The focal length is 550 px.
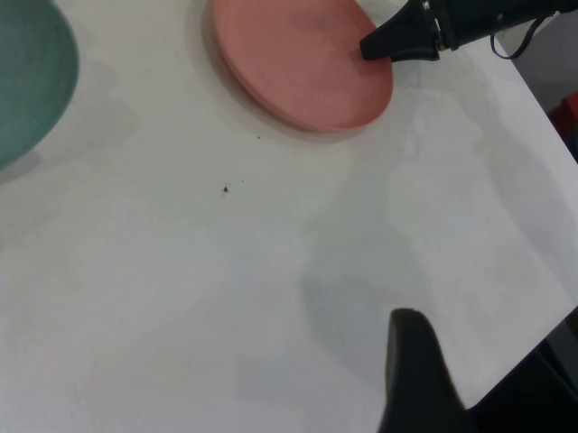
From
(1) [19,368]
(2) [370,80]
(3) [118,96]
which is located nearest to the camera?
(1) [19,368]

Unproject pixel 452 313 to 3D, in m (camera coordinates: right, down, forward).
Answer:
(0.129, 0.074, 0.456)

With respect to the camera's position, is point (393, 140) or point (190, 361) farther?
point (393, 140)

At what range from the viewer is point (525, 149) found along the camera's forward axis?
23.22 inches

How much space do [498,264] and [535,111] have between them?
226 mm

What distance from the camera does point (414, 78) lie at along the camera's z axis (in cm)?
55.4

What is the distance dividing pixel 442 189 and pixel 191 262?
0.25 metres

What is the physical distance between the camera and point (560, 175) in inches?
23.60

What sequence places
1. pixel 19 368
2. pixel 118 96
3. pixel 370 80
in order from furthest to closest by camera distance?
pixel 370 80, pixel 118 96, pixel 19 368

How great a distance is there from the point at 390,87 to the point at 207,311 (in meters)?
0.27

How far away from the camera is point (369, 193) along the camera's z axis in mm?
466

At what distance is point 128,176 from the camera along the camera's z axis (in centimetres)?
37.3

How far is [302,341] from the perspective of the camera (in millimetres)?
388

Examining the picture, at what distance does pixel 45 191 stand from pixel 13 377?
112mm

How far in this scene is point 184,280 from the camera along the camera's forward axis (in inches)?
14.31

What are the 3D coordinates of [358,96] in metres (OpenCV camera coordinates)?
(0.055, -0.112, 0.488)

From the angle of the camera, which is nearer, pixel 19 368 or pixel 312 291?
pixel 19 368

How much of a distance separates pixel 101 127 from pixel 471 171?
342 mm

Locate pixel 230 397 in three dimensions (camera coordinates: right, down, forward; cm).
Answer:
(-4.0, 11.0, 34.9)

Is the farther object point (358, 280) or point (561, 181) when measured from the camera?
point (561, 181)

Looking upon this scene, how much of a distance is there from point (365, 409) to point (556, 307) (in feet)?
0.79

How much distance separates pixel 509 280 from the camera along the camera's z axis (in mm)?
501

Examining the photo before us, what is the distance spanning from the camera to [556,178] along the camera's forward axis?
0.59 metres
